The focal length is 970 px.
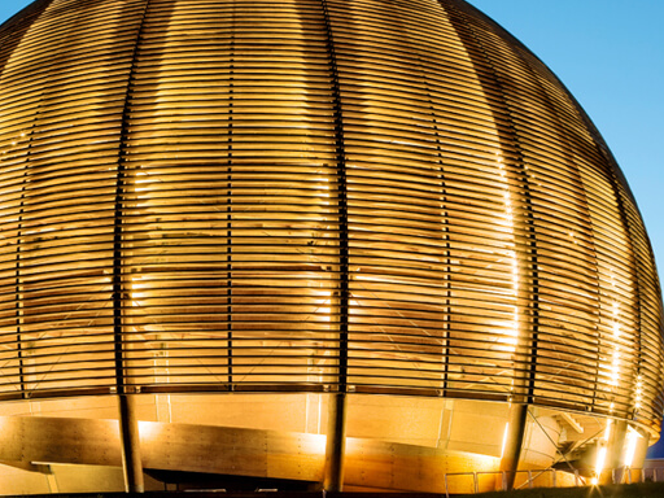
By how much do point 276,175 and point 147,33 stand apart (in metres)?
4.00

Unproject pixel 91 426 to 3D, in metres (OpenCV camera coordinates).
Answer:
(-3.92, 2.89, 15.56)

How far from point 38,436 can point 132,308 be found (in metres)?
3.26

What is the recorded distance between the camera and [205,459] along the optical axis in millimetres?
15753

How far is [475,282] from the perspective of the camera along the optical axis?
51.5 ft

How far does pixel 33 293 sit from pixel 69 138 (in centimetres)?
264

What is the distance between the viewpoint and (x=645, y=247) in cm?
2072

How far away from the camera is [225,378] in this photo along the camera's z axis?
568 inches

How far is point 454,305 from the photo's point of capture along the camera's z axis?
15347 millimetres

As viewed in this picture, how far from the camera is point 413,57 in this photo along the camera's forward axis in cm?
1716

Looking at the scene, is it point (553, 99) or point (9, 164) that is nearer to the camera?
point (9, 164)

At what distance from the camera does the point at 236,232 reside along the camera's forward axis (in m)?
14.8

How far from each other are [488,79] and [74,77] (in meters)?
7.43

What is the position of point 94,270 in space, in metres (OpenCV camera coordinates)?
(-3.68, 0.33, 14.71)

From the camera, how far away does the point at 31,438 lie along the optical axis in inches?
628

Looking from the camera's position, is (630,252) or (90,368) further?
(630,252)

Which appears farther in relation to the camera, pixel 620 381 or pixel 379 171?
pixel 620 381

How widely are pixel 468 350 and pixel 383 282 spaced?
183 centimetres

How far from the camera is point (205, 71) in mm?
15959

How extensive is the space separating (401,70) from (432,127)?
1.26 metres

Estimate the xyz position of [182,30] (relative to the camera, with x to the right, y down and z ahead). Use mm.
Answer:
(-2620, -3829, 16703)
